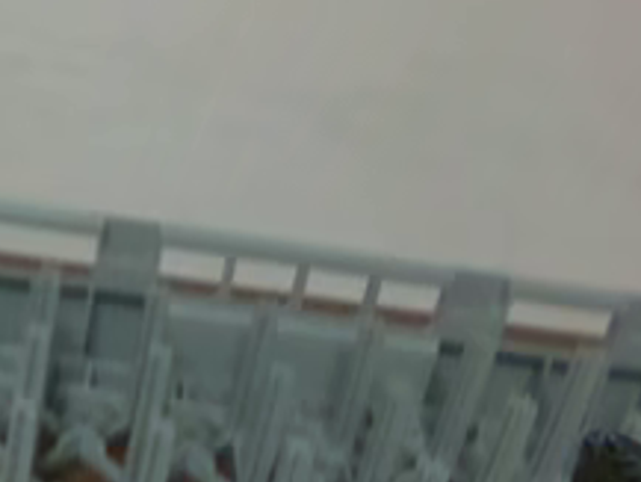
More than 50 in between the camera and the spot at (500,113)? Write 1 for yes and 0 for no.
0
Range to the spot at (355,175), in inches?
26.1
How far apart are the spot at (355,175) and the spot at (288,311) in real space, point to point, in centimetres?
15.7
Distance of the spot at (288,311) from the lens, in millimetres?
536
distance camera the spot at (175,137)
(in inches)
24.8
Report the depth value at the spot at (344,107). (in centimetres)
64.2
